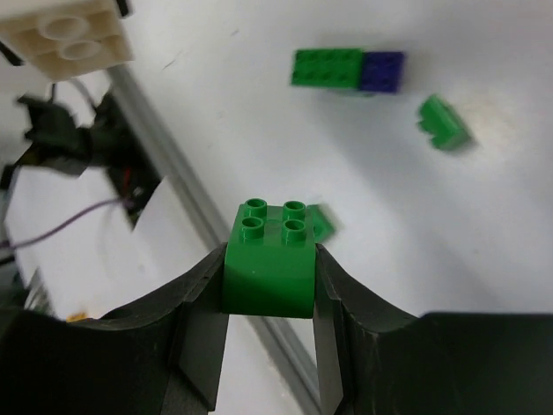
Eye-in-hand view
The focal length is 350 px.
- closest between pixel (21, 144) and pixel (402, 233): pixel (402, 233)
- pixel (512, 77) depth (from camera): 0.24 m
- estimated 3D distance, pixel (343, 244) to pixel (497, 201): 0.13 m
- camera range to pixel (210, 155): 0.43 m
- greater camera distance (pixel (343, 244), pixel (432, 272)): pixel (343, 244)
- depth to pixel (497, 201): 0.25 m
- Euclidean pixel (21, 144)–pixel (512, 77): 0.49 m
